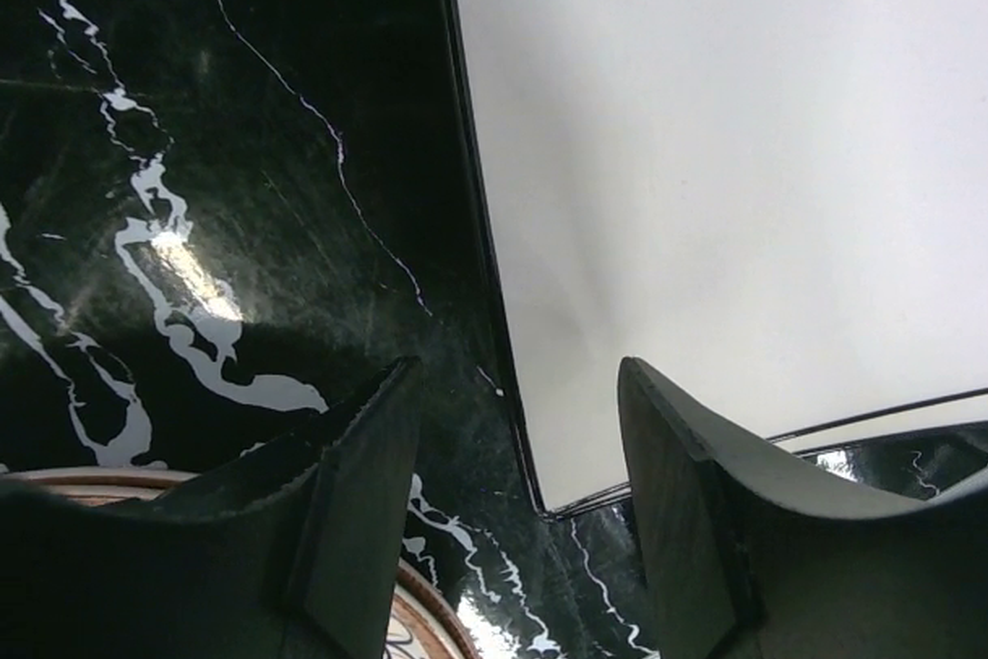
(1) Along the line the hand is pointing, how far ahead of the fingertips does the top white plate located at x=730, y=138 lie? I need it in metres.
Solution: approx. 0.044 metres
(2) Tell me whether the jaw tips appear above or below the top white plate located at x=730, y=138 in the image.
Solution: below
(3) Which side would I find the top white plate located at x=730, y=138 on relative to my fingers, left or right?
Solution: right
